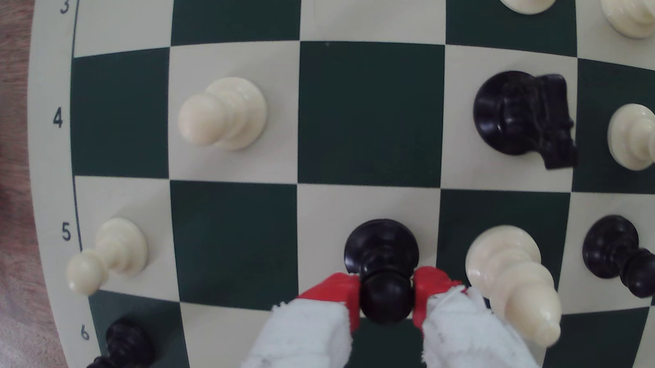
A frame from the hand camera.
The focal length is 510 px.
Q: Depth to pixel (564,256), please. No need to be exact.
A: 12 centimeters.
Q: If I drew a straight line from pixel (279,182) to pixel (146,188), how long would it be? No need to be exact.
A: 4 centimeters.
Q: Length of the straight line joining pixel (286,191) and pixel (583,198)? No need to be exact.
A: 8 centimeters.
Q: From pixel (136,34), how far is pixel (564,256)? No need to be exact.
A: 13 centimeters.
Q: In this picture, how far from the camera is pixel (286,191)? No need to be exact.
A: 13 centimeters.
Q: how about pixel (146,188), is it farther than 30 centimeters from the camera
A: No.
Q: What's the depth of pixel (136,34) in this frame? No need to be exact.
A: 13 centimeters.
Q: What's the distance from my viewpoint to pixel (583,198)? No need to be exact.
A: 12 centimeters.
